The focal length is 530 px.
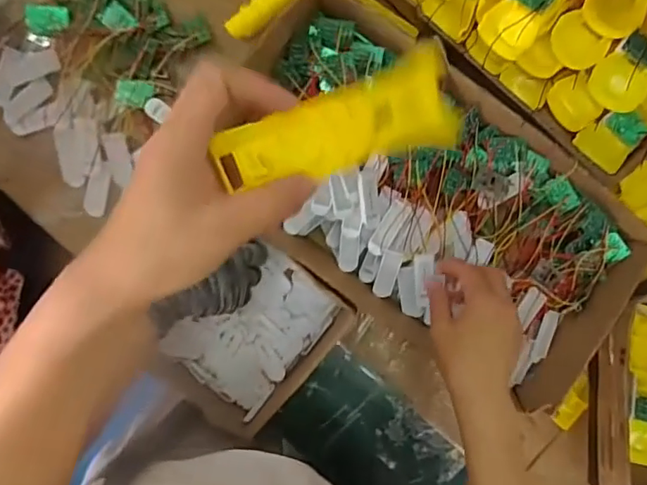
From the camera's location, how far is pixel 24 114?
56.6 cm

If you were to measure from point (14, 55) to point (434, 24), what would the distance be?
0.412 meters

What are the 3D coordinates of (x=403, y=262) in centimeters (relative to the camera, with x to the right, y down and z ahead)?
(8.2, 2.0, 52.8)

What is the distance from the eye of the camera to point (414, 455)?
582 millimetres

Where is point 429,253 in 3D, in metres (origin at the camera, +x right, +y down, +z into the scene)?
(0.108, 0.012, 0.520)

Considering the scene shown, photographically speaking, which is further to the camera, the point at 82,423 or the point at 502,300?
the point at 502,300

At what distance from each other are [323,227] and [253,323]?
12.4 centimetres

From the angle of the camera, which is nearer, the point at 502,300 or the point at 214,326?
the point at 502,300

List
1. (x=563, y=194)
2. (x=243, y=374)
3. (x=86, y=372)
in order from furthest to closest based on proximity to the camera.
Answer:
1. (x=243, y=374)
2. (x=563, y=194)
3. (x=86, y=372)

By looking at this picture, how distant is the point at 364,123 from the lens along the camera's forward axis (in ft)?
1.073

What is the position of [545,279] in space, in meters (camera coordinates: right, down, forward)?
(0.228, 0.038, 0.518)

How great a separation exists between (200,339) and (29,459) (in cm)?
27.0

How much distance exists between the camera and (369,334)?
0.578m

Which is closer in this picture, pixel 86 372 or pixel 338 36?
pixel 86 372

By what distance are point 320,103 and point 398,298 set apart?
283 millimetres

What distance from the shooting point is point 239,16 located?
511mm

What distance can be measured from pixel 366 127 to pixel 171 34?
0.321 metres

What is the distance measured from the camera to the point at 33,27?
1.801 ft

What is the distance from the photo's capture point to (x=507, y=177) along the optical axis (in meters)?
0.525

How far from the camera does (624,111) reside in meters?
0.453

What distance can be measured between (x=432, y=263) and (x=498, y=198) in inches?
3.73

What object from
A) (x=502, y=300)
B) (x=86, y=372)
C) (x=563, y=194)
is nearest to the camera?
(x=86, y=372)

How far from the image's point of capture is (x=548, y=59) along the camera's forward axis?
482mm
